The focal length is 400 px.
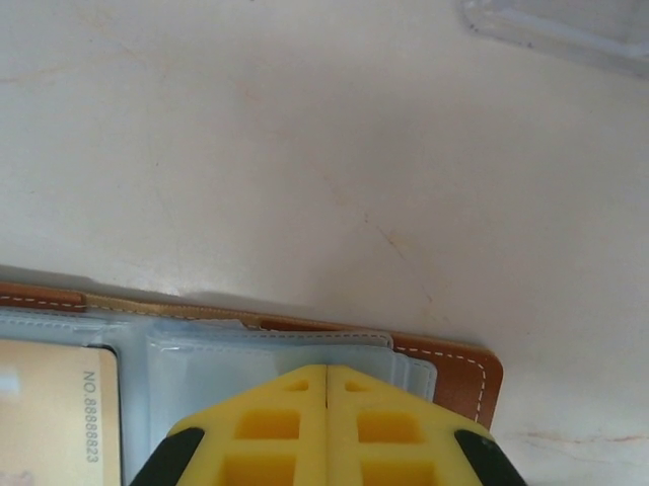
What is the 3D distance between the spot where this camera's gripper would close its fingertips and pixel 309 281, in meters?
0.025

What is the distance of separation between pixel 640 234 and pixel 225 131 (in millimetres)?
95

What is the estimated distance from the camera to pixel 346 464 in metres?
0.055

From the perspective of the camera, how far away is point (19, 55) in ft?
0.283

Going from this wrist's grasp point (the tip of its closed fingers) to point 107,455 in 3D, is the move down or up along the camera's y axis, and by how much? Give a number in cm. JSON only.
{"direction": "down", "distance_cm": 1.8}

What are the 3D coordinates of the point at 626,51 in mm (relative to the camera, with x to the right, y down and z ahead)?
(61, -39, 80)

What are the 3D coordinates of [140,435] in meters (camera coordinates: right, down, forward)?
(-0.045, 0.047, 0.097)

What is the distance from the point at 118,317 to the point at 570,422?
0.376 ft

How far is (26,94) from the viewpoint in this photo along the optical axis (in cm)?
8.8

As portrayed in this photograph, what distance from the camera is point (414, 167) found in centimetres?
8.7

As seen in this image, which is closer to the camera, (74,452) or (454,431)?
(454,431)

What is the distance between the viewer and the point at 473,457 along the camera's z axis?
0.057m

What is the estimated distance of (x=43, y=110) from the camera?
0.291ft

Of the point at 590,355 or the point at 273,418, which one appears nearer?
the point at 273,418

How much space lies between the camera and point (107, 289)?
0.321 ft

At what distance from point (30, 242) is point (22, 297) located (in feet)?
0.044

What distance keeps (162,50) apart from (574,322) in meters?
0.112

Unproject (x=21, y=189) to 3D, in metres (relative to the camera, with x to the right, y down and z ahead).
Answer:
(-0.071, -0.013, 0.093)

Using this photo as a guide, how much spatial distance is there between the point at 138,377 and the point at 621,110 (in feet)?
0.401

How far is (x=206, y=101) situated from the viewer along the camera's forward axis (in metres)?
0.087

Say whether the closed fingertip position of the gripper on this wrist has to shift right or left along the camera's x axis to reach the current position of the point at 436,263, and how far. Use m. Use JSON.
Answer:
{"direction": "right", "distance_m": 0.025}

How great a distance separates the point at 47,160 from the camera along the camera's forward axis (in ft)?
0.300

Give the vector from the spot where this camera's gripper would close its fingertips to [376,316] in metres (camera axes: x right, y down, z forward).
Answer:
(0.012, -0.016, 0.002)

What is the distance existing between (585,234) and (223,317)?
0.086 metres

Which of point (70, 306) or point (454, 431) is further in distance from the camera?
point (70, 306)
